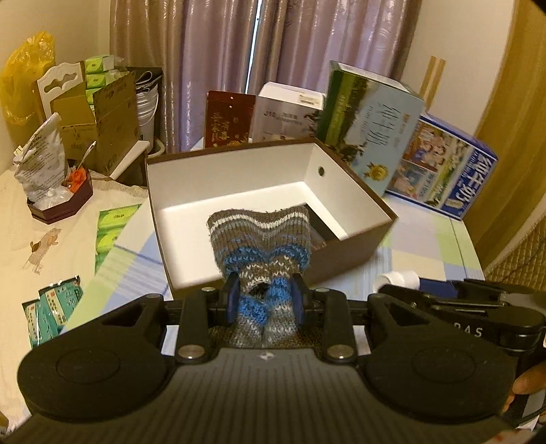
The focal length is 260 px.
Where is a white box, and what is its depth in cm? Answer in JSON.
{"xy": [287, 111], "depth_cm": 48.9}
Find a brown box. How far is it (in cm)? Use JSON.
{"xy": [268, 176], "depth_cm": 52.5}
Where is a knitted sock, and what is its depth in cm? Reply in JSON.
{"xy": [266, 247], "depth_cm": 14.4}
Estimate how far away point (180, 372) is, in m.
0.051
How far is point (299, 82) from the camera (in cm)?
127.5
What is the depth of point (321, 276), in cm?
37.6
